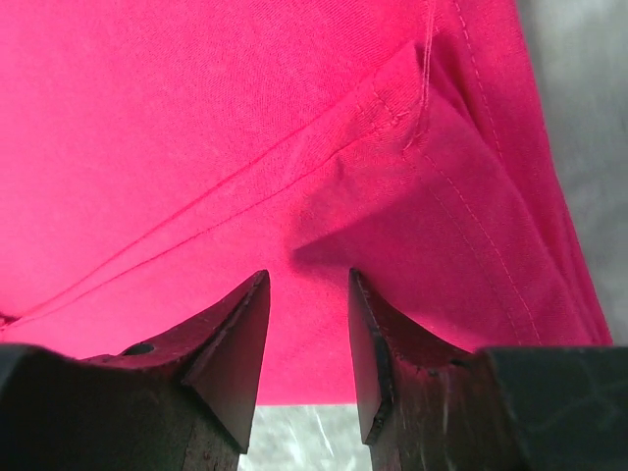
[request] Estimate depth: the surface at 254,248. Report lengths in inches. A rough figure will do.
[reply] about 6 in
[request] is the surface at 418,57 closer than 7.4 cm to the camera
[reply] no
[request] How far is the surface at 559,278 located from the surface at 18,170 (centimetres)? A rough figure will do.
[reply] about 24 cm
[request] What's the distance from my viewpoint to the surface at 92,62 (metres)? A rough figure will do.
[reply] about 0.15 m
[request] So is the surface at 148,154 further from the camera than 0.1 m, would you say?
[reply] yes
